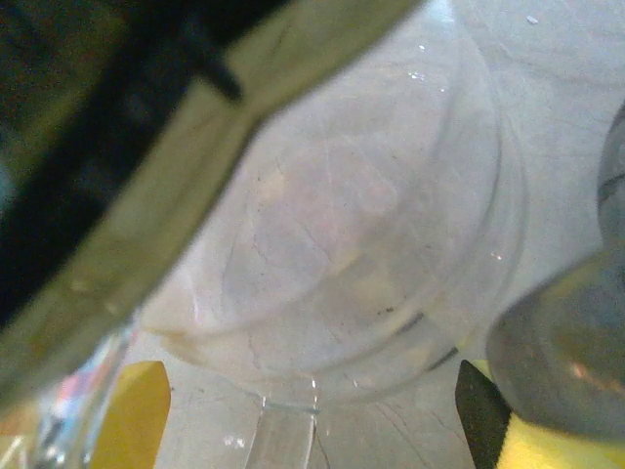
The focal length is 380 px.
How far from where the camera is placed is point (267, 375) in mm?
117

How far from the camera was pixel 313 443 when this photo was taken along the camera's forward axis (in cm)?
10.5

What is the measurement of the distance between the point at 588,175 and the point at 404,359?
68 mm

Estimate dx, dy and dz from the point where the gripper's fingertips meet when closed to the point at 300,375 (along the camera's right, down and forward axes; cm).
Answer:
(-0.4, 0.6, 2.0)

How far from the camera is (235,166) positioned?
14.9 cm

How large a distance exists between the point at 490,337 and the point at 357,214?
0.168ft

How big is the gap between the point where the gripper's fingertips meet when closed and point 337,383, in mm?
18

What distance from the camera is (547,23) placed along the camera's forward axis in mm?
117

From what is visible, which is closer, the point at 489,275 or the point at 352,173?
the point at 489,275

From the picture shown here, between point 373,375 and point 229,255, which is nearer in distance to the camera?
point 373,375

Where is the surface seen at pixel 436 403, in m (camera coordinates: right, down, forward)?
(0.032, 0.042, 0.097)

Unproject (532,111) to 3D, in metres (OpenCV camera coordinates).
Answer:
(0.065, -0.036, 0.110)

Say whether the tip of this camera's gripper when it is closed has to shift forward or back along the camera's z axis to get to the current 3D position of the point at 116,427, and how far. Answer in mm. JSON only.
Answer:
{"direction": "back", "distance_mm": 23}

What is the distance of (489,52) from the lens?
0.398ft

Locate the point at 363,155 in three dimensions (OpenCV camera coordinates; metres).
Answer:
(0.019, -0.027, 0.128)

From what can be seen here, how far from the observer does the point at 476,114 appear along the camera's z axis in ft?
0.38

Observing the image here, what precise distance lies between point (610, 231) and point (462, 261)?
0.04 metres

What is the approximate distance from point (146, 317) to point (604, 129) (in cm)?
15.7

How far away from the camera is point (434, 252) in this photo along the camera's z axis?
4.27 inches

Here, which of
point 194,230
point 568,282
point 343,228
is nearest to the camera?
point 568,282

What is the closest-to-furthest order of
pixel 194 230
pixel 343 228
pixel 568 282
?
pixel 568 282 → pixel 343 228 → pixel 194 230

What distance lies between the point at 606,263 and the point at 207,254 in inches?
4.70

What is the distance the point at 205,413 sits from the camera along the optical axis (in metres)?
0.12

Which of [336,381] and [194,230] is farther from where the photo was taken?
[194,230]

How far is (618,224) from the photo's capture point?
9.3cm

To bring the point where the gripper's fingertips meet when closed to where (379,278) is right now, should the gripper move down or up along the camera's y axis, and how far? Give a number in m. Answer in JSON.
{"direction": "up", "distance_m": 0.022}
